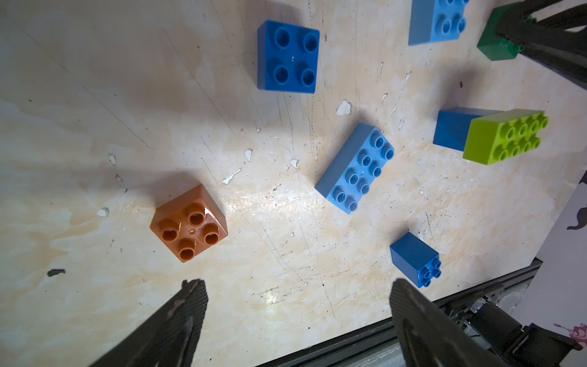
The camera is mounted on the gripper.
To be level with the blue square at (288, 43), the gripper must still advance 0.060 meters.
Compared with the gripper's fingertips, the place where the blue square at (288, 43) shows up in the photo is higher.
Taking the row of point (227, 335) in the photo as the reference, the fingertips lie above it.
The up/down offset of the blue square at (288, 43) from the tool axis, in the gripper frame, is 0.097 meters up.
